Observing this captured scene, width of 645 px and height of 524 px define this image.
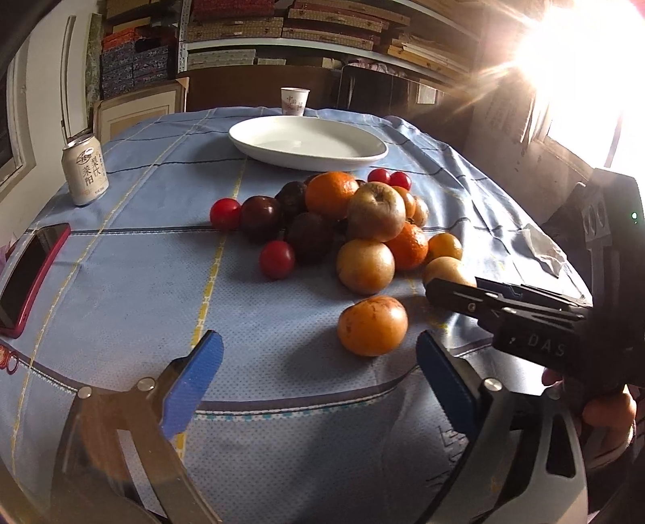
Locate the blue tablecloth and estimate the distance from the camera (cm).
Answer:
[141, 282], 15.6 cm

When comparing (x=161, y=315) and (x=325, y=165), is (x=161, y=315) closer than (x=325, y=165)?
Yes

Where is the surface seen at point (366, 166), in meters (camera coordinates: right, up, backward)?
(0.064, 0.135, -0.314)

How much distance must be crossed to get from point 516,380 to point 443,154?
0.56m

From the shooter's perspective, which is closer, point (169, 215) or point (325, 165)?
point (169, 215)

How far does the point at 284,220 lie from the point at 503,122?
1667 mm

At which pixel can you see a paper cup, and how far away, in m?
(294,101), 0.510 m

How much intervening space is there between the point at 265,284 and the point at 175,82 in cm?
144.0

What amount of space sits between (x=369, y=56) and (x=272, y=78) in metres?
0.60

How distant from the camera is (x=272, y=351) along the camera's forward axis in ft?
0.43

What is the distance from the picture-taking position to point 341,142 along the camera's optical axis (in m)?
0.43

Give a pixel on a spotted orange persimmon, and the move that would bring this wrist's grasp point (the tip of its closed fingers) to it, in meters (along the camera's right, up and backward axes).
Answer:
[373, 325], offset (0.027, 0.005, 0.013)

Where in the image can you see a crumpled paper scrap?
(542, 248)

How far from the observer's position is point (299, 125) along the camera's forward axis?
1.439ft

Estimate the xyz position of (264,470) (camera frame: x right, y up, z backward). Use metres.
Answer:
(-0.024, -0.089, -0.078)

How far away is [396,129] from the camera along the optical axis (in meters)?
0.60

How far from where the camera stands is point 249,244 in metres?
0.20

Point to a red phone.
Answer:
[28,274]

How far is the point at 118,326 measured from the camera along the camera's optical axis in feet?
0.41

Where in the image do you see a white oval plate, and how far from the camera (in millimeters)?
[308, 141], 403 millimeters

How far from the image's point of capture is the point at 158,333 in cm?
12.8

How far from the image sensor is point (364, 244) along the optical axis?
0.17 m

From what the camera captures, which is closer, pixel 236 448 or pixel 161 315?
pixel 236 448
